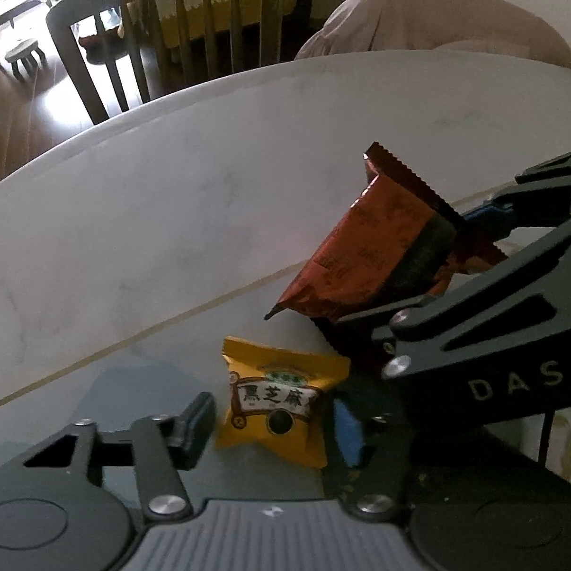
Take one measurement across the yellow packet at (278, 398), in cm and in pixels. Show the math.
Physical size: about 4.3 cm
Edge pixels: (270, 449), (287, 350)
Size in the image = sqrt((287 - 270)^2 + (449 - 350)^2) = 100 px
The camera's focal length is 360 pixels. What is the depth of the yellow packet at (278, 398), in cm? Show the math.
Distance from the camera = focal length * physical size / size in the image = 360 * 4.3 / 100 = 15.5 cm
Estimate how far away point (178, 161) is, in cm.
21.1
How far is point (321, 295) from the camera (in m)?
0.145
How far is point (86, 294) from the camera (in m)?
0.182
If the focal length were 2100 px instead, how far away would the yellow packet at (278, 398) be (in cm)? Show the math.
Distance from the camera = focal length * physical size / size in the image = 2100 * 4.3 / 100 = 90.3 cm
